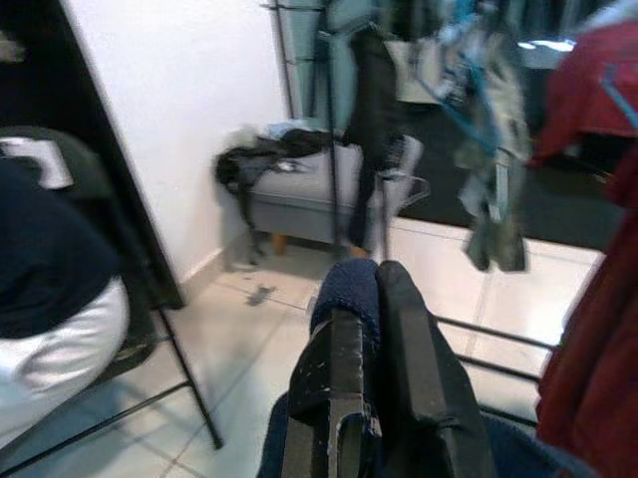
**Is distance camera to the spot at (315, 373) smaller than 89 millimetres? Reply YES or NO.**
YES.

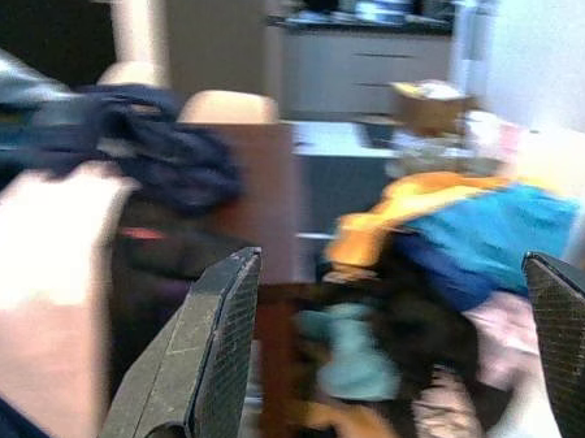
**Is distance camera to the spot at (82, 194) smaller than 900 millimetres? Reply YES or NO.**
YES.

